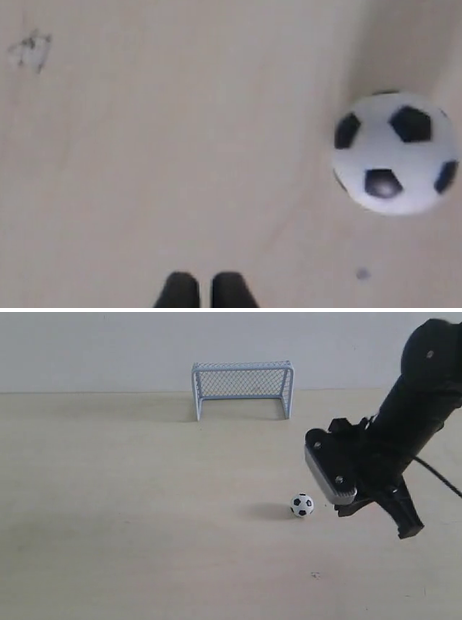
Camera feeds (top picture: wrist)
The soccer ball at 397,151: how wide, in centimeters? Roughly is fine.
Roughly 3 centimeters

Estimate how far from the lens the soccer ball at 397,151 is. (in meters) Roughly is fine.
Roughly 0.16 meters

